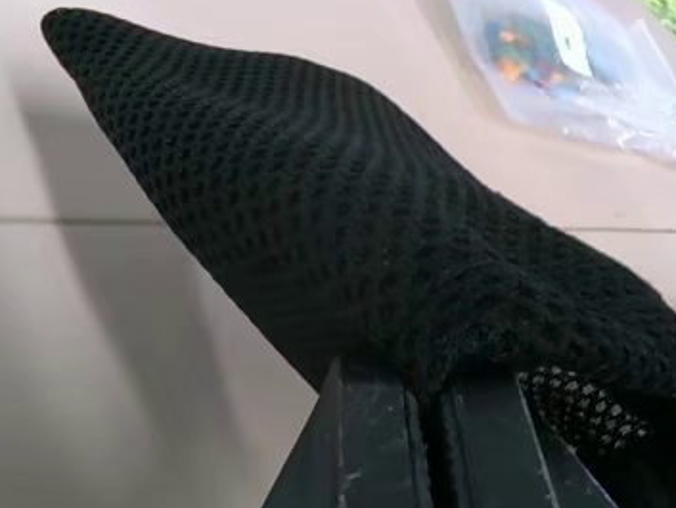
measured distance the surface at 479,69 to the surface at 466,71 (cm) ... 1.3
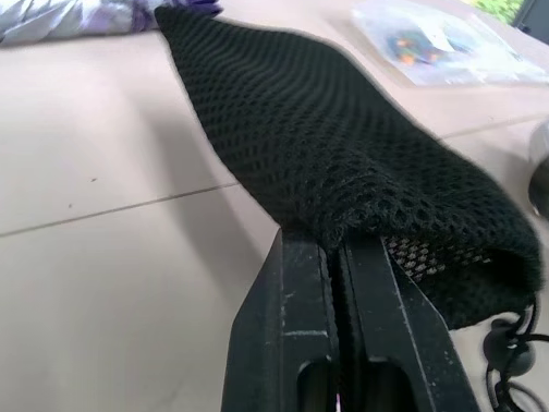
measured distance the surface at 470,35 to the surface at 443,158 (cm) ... 45.3
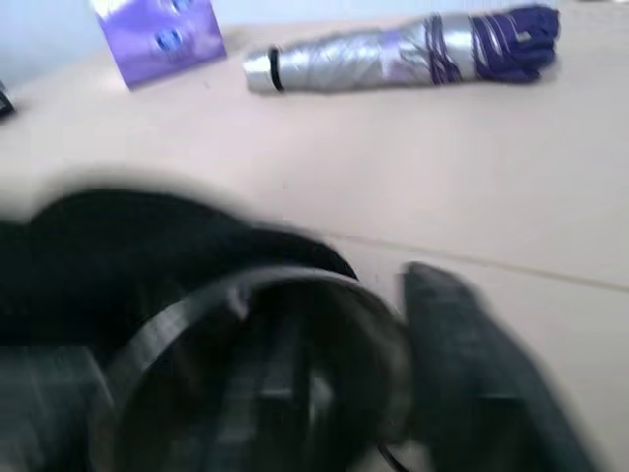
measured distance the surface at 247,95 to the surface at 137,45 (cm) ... 16.8
